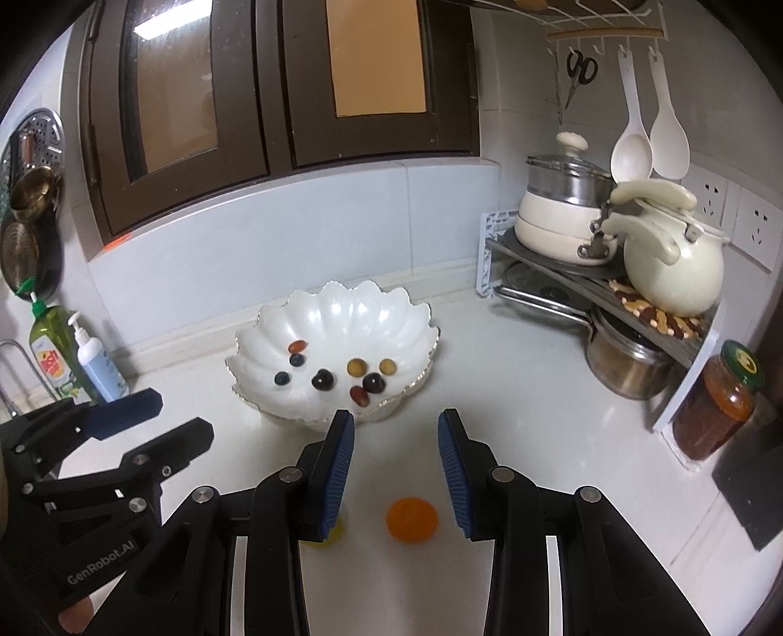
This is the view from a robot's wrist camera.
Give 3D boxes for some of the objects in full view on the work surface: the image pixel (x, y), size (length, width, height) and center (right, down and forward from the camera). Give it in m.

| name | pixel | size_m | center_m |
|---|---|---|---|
| orange fruit | [410, 519] | [0.043, 0.035, 0.035] | [0.017, 0.182, 0.223] |

